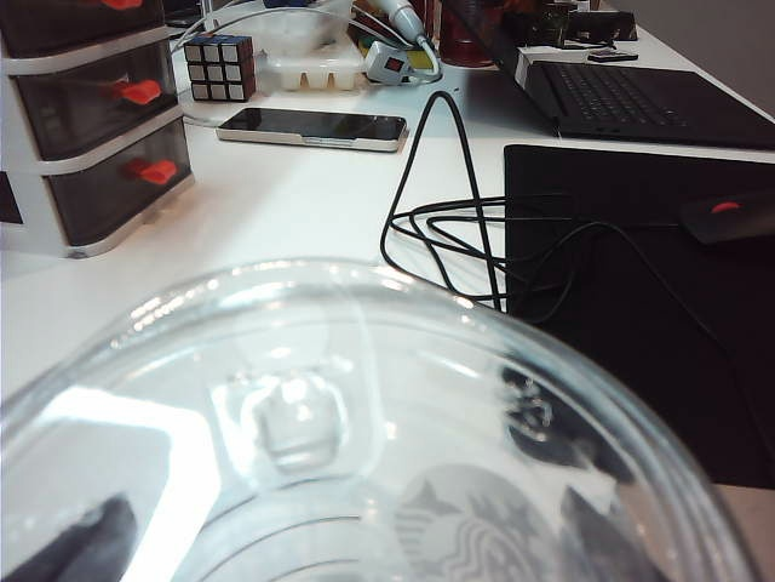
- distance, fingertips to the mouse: 32.6 cm
